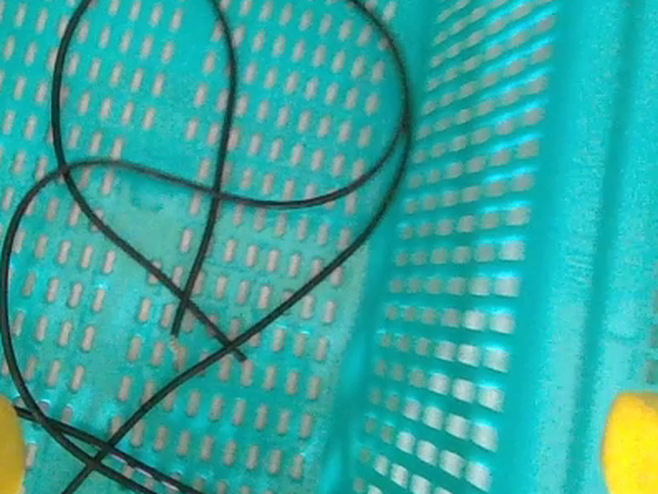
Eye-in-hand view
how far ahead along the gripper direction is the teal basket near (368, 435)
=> 108 millimeters
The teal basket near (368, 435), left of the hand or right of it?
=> Right
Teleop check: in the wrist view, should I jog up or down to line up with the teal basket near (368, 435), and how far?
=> Down 115 millimeters
